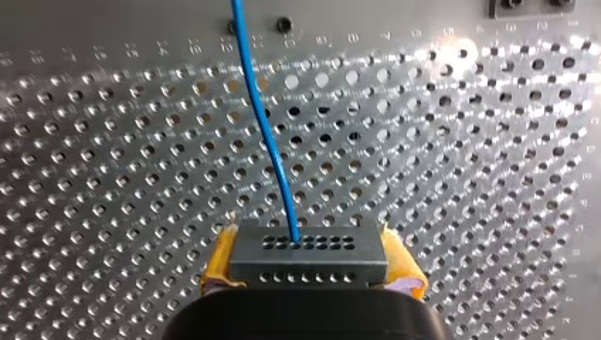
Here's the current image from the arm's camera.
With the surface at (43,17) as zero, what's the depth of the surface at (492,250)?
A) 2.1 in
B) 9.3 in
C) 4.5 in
A)

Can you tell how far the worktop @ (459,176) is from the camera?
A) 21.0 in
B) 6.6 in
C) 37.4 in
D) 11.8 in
D)

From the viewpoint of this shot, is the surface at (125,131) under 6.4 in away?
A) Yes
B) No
B)

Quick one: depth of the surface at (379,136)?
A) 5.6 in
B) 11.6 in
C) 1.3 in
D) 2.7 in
B)

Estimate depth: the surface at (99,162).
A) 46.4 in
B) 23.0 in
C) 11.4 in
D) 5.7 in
C)

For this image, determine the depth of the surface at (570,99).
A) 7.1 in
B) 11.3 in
B)

